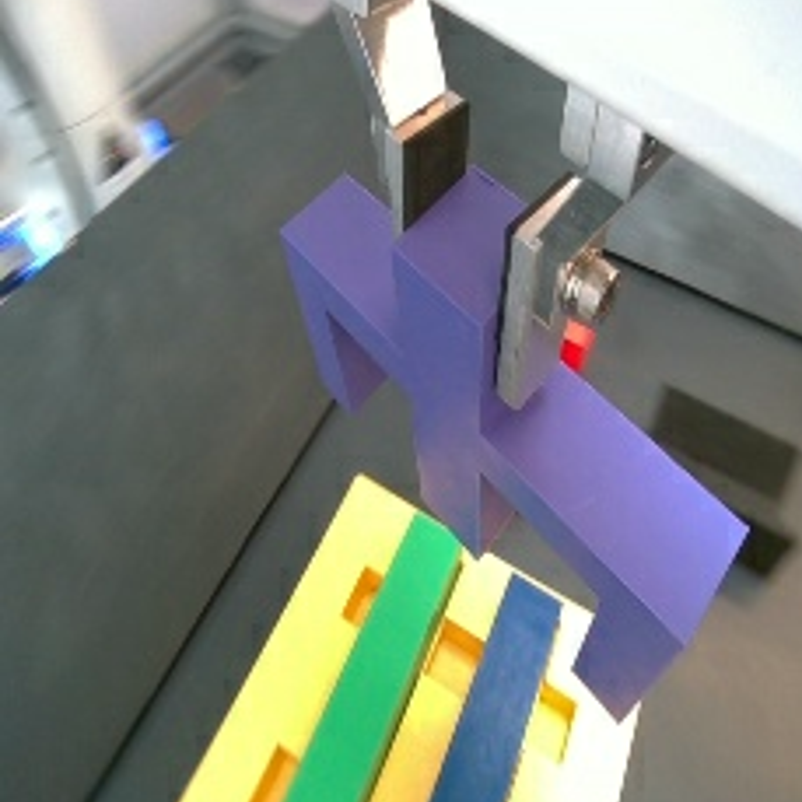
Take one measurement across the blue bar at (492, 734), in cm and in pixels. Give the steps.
Real size ≈ 3.5 cm
Opposite edges: (461, 724), (521, 744)
Size in the image = sqrt((521 - 461)^2 + (744 - 724)^2) = 63 px
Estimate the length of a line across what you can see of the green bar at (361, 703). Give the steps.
Real size ≈ 3.8 cm
Opposite edges: (335, 693), (397, 719)
Size in the image = sqrt((397 - 335)^2 + (719 - 693)^2) = 67 px
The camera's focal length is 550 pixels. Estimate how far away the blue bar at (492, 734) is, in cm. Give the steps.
Depth = focal length * real size / size in the image = 550 * 3.5 / 63 = 30.6 cm
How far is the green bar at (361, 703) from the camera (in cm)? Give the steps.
Depth = focal length * real size / size in the image = 550 * 3.8 / 67 = 31.2 cm
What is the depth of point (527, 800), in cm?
32.0
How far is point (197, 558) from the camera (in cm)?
42.0
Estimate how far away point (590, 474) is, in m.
0.153
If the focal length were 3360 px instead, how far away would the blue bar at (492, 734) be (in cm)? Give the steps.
Depth = focal length * real size / size in the image = 3360 * 3.5 / 63 = 186.7 cm
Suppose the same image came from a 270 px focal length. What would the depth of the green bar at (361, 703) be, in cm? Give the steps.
Depth = focal length * real size / size in the image = 270 * 3.8 / 67 = 15.3 cm
